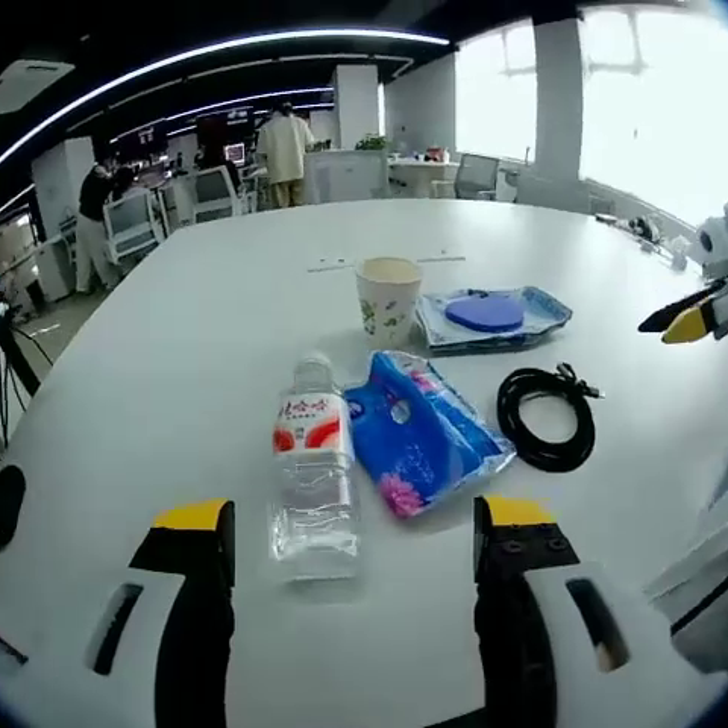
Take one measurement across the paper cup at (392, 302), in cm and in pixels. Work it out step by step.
Physical size ~ 5.6 cm
Endpoints: (360, 302), (416, 302)
Size in pixels = 416 - 360 = 56 px
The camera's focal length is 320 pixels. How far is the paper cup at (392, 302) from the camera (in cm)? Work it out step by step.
Distance from the camera = focal length * physical size / size in pixels = 320 * 5.6 / 56 = 32.0 cm
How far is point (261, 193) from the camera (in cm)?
267.6
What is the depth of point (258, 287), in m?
0.487
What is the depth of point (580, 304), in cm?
42.4
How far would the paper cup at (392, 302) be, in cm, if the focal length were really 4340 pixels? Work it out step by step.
Distance from the camera = focal length * physical size / size in pixels = 4340 * 5.6 / 56 = 434.0 cm
